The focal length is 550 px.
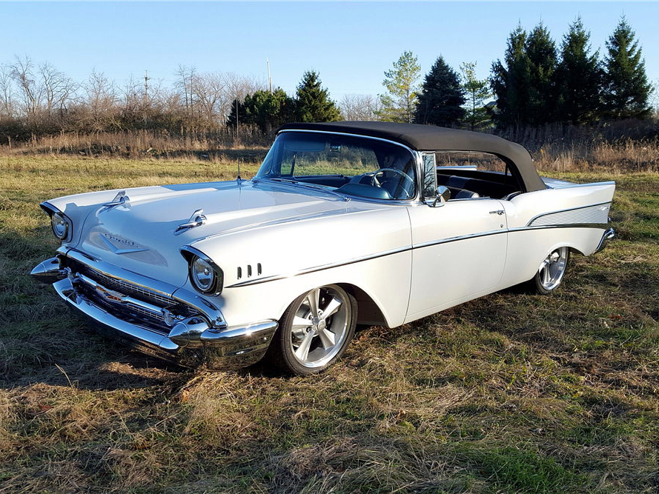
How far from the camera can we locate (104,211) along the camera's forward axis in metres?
3.45

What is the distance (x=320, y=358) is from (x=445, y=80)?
124 ft

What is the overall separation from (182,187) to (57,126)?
30.9 meters

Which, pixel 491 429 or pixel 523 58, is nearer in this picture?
pixel 491 429

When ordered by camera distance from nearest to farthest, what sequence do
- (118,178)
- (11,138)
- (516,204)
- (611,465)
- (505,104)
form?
(611,465)
(516,204)
(118,178)
(11,138)
(505,104)

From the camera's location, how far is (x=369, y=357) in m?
3.56

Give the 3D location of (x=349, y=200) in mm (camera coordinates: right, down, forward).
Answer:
(135, -315, 3710)

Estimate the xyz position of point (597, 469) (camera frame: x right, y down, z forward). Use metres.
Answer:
(1.16, 0.97, 2.39)

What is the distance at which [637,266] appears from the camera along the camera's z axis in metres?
5.77

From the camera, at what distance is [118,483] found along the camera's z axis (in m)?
2.25

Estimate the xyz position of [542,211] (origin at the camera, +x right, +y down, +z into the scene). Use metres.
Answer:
(1.79, -0.30, 4.60)

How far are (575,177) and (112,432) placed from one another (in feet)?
44.9

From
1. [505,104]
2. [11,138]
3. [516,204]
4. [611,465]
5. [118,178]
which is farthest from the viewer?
[505,104]

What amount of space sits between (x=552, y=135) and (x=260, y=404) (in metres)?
31.3

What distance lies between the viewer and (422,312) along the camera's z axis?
3719 millimetres

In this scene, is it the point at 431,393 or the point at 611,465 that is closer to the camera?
the point at 611,465

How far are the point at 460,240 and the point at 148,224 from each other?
206 cm

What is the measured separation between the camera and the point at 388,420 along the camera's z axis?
2.79 meters

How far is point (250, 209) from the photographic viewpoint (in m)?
3.28

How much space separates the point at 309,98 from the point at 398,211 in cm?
3129

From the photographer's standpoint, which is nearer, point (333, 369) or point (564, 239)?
point (333, 369)

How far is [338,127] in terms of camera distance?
4.15 meters

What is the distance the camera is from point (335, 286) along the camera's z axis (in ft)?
10.5
